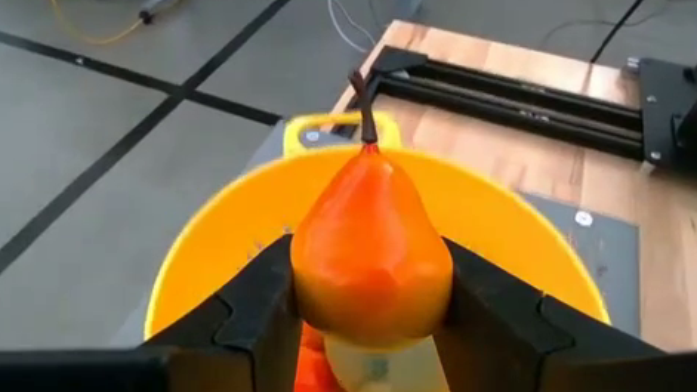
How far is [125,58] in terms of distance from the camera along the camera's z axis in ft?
6.759

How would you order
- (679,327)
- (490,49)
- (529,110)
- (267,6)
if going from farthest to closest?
1. (267,6)
2. (490,49)
3. (529,110)
4. (679,327)

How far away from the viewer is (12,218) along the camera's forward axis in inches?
57.61

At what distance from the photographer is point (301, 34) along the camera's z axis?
225.4 centimetres

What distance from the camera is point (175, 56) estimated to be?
2.090 meters

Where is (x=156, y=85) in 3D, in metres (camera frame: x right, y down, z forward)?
(-0.806, -0.465, 1.942)

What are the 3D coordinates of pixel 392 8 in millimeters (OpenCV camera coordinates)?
(225, -964, 2431)

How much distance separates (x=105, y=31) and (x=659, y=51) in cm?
263.4

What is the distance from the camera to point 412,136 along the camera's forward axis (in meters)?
0.548

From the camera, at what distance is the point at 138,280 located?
134.2 centimetres

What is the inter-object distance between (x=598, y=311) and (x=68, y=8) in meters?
2.817

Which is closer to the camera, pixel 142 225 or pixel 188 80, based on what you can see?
pixel 142 225

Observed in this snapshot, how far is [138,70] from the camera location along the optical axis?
6.585 feet

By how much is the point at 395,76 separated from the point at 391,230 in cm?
54.3

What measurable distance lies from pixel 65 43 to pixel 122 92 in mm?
518

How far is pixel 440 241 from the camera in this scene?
0.086m

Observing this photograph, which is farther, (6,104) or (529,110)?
(6,104)
